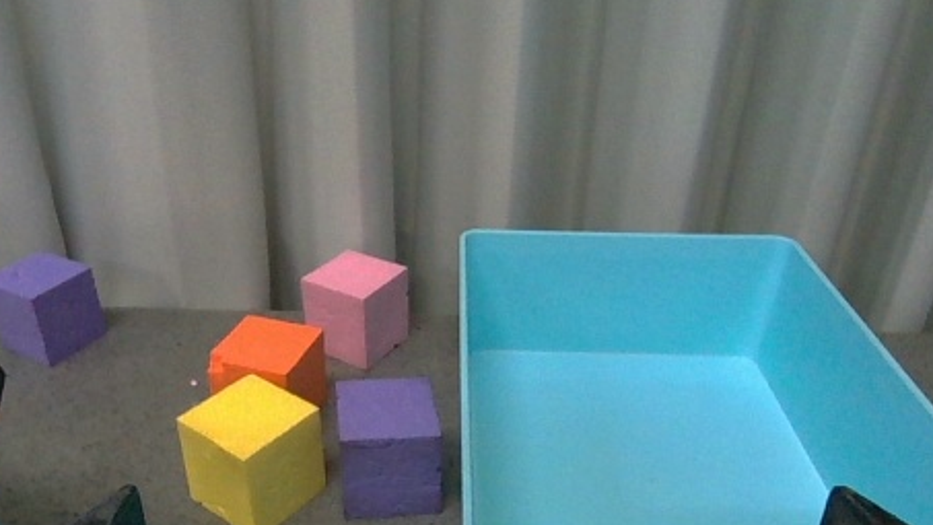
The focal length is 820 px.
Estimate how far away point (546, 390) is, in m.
0.601
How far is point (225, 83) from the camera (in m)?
0.623
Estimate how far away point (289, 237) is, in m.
0.717
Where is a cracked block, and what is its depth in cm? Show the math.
Pixel: (254, 439)
Edge pixels: (214, 394), (296, 511)
Apparent size = sqrt((296 - 214)**2 + (511 - 394)**2) = 143 px
Actual size ~ 8.4 cm
Depth = focal length * actual size / apparent size = 820 * 8.4 / 143 = 48.2 cm
